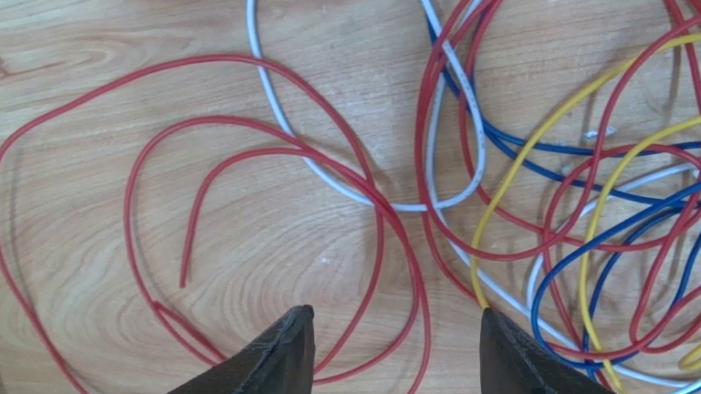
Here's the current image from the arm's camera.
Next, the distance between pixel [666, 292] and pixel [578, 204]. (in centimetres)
It comes to 4 centimetres.
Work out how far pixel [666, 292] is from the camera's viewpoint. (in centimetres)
I'd say 17 centimetres.
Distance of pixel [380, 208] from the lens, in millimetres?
182 millimetres or so.
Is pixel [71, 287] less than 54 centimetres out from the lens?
Yes
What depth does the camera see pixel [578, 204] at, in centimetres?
Roughly 16 centimetres.
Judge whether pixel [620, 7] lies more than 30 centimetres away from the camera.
No
